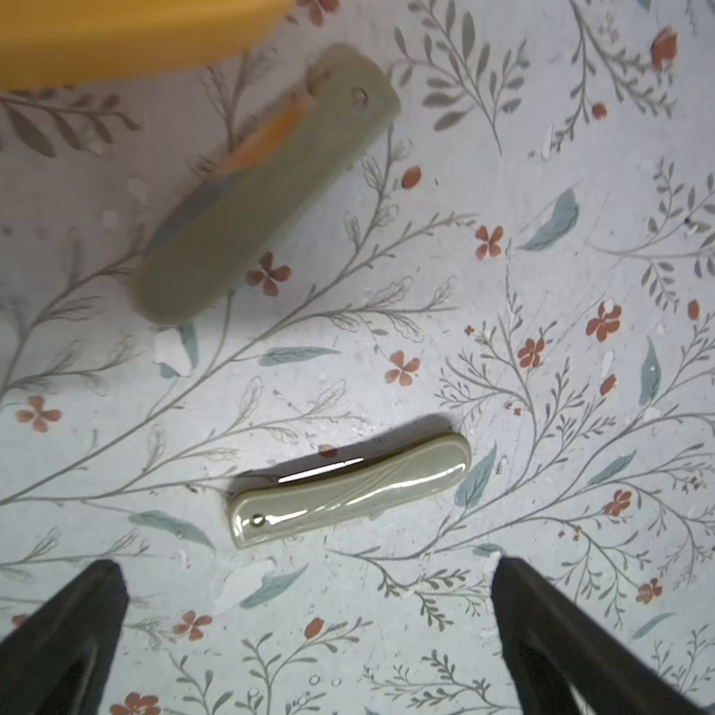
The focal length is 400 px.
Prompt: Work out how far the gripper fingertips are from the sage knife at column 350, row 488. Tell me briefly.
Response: Roughly 6.6 cm.

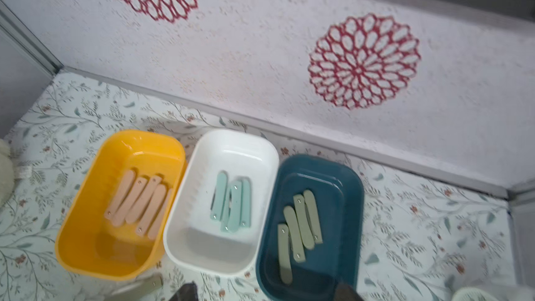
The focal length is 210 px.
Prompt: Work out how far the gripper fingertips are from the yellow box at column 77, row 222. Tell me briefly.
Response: Roughly 43.6 cm.

